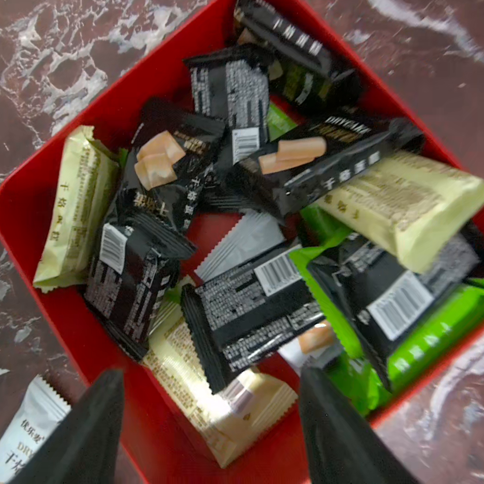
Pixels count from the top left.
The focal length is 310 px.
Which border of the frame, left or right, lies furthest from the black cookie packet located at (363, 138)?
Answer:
left
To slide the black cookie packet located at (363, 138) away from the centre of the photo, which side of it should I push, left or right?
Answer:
left
